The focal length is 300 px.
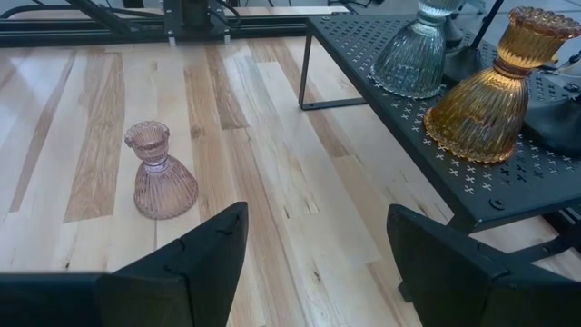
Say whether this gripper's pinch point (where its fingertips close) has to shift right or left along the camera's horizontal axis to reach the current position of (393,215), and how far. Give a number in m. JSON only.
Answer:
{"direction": "right", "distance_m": 0.025}

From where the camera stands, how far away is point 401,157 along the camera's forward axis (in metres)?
0.421

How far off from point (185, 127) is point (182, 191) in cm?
13.2

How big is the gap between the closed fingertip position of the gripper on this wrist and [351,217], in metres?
0.243

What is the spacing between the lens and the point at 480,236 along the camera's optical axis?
33.9cm

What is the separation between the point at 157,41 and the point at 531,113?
60.8cm

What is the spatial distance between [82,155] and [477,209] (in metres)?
0.421

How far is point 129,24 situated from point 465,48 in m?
0.581

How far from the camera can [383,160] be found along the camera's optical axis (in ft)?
1.353

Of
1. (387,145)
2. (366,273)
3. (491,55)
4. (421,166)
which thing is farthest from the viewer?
(387,145)

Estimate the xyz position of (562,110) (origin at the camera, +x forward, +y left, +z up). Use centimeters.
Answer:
(23.7, -21.9, 4.4)

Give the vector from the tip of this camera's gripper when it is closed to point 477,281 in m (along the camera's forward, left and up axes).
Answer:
(-0.046, -0.029, -0.006)

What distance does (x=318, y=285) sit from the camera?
283 mm

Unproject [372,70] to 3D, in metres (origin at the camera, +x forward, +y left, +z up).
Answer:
(0.295, -0.081, 0.095)

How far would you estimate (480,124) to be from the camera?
0.688 feet

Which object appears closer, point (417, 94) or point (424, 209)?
point (417, 94)

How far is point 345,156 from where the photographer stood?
411mm

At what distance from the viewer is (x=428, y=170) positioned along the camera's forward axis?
0.217 metres

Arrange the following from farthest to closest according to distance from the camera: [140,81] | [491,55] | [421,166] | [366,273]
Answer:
[140,81] → [491,55] → [366,273] → [421,166]

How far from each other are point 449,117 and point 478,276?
0.190 meters

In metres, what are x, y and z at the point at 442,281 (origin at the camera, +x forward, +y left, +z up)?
(0.074, -0.038, -0.029)

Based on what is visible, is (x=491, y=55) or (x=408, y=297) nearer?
(x=408, y=297)

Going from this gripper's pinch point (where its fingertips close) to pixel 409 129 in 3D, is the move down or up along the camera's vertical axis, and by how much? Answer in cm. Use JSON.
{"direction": "up", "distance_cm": 4.8}

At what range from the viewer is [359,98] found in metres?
0.511

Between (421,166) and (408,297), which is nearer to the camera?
(421,166)

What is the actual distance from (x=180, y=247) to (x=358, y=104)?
1.538 feet

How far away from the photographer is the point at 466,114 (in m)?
0.214
